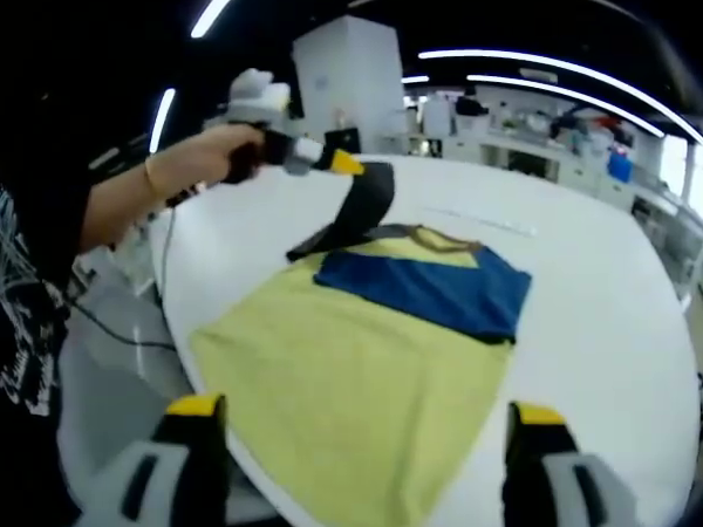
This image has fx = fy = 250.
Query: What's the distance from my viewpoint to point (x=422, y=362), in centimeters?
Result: roughly 22.9 cm
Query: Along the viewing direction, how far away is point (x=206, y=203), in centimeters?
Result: roughly 108.4 cm
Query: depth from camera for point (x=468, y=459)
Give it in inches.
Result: roughly 5.3 in
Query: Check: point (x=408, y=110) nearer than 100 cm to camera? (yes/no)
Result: no
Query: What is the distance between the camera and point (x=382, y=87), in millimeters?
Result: roughly 2346 mm
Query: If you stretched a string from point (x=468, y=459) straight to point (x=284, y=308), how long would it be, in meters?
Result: roughly 0.290 m
